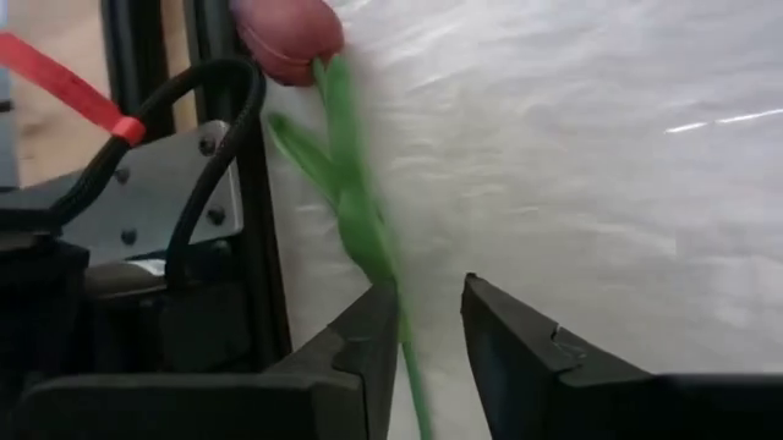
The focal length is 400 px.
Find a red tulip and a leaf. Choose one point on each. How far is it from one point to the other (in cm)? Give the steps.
Red tulip: at (289, 28), depth ≈ 14.9 cm
Leaf: at (295, 141), depth ≈ 17.4 cm
Offset in the image plane ≈ 3.7 cm
Depth offset = 17.4 - 14.9 = 2.5 cm
Straight-line distance = sqrt(offset in the image plane^2 + depth offset^2) = sqrt(3.7^2 + 2.5^2) = 4.5 cm
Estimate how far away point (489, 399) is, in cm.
8.4
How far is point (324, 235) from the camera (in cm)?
17.8
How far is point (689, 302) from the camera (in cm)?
13.3
